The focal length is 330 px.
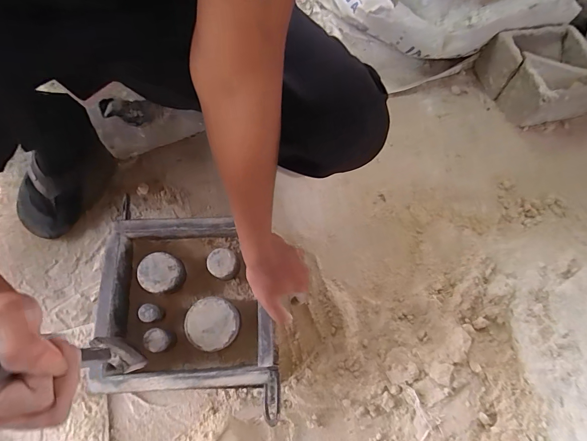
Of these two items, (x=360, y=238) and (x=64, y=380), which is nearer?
(x=64, y=380)

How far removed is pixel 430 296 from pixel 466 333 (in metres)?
0.080

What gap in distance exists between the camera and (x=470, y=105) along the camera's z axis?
2.469 ft

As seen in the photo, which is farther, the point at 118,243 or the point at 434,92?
the point at 434,92

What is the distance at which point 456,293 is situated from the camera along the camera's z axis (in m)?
0.597

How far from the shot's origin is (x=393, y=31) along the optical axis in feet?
2.268

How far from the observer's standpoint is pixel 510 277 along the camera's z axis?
1.894 ft

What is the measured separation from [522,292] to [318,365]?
0.369m

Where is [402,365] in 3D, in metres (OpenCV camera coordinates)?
(0.178, 0.236, 0.544)

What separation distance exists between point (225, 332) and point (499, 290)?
473 mm

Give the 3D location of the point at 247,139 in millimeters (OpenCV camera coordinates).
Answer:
(-42, -73, 303)

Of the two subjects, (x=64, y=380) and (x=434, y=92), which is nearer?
(x=64, y=380)

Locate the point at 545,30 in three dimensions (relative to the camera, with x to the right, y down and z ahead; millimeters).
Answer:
(531, -401, 697)

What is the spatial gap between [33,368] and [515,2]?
997mm

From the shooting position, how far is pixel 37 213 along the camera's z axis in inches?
24.07

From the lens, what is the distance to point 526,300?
1.839 ft

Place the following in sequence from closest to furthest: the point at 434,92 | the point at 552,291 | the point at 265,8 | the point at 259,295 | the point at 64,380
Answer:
the point at 265,8, the point at 64,380, the point at 259,295, the point at 552,291, the point at 434,92

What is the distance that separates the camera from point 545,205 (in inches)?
26.59

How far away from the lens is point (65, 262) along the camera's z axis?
614 mm

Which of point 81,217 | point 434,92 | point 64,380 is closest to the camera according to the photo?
point 64,380

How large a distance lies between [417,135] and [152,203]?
567mm

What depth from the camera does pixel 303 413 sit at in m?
0.541

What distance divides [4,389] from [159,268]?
0.284 metres
